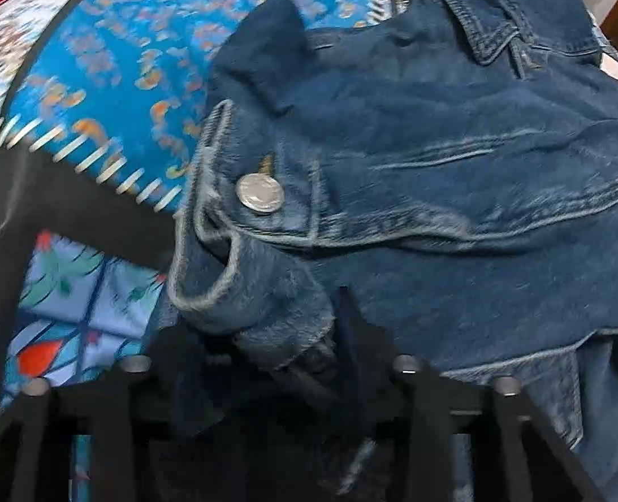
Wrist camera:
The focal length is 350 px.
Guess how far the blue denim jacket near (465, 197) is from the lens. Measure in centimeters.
Approximately 15.5 cm.
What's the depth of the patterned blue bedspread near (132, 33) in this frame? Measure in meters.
That's 0.147 m.
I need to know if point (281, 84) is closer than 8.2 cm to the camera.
no
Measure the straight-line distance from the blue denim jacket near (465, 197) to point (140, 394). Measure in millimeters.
About 155 mm.
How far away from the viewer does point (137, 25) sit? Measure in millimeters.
The depth is 153 mm.
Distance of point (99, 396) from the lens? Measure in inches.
Looks like 2.5 in.
